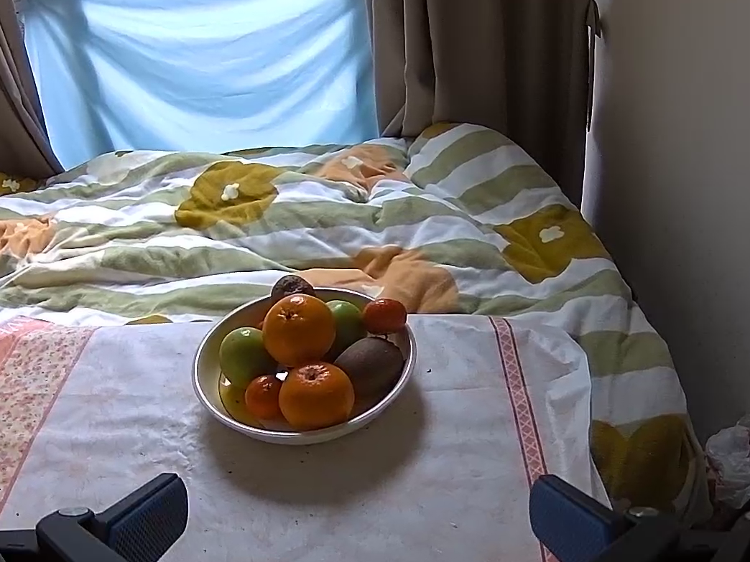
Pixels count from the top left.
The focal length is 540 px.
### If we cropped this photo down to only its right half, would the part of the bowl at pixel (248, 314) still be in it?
no

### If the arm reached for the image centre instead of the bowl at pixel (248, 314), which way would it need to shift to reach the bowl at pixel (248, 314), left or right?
left

